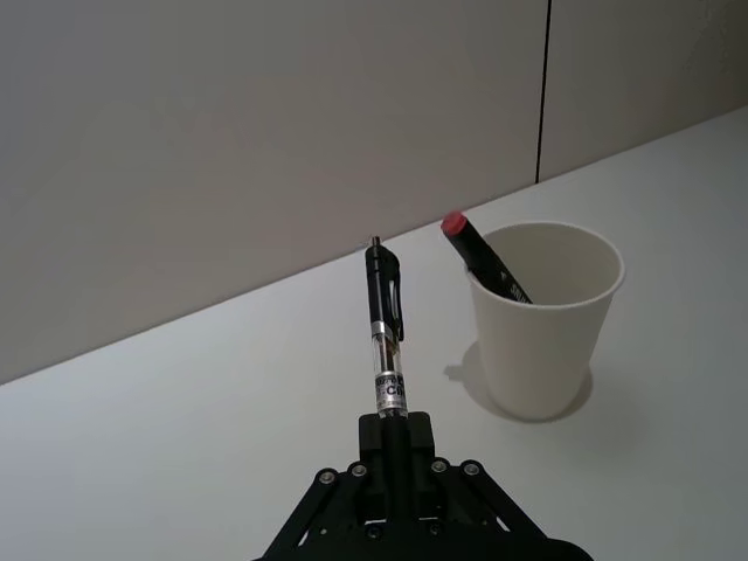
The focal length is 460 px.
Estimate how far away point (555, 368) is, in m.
0.270
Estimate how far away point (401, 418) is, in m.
0.163
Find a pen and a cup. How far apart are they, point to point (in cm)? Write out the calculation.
Pen: at (484, 263), depth ≈ 26.0 cm
Cup: at (535, 345), depth ≈ 25.5 cm
Offset in the image plane ≈ 5.3 cm
Depth offset = 26.0 - 25.5 = 0.5 cm
Straight-line distance = √(offset in the image plane² + depth offset²) = √(5.3² + 0.5²) = 5.3 cm
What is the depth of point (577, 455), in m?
0.283
